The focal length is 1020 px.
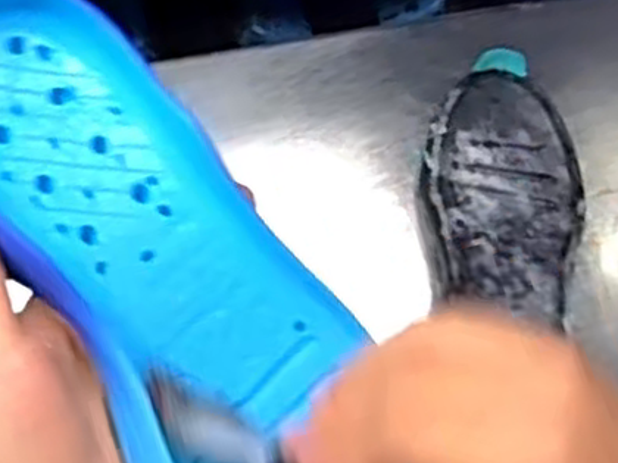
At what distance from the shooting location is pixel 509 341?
0.27 meters

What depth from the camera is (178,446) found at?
31.0 centimetres

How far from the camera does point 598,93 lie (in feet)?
1.96

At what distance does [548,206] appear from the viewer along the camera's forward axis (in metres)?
0.56

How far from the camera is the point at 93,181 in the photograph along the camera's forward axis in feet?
1.08

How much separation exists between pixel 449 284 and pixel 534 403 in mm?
299

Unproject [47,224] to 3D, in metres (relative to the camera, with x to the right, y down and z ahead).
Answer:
(-0.083, -0.002, 0.318)

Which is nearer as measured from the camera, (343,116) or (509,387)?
(509,387)

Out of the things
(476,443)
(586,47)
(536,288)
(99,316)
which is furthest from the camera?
(586,47)

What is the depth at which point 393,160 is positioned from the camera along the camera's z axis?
598 mm

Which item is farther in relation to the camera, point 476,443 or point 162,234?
point 162,234

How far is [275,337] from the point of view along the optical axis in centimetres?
35.0

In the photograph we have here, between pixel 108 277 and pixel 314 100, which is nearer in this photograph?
pixel 108 277

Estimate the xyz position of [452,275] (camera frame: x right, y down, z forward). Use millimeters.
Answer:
(76, 24, 545)

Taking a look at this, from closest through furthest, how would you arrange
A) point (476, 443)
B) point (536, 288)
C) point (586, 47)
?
point (476, 443) < point (536, 288) < point (586, 47)

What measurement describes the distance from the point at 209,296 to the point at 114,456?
6.1cm

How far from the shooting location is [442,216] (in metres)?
0.55

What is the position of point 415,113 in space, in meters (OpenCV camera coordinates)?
(0.061, -0.068, 0.595)

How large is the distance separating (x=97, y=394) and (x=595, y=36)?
1.317 ft

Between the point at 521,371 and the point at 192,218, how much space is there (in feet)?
0.42

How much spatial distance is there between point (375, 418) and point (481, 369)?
1.18 inches

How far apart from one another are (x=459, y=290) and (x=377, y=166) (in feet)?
0.32

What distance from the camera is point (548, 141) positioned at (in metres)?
0.57
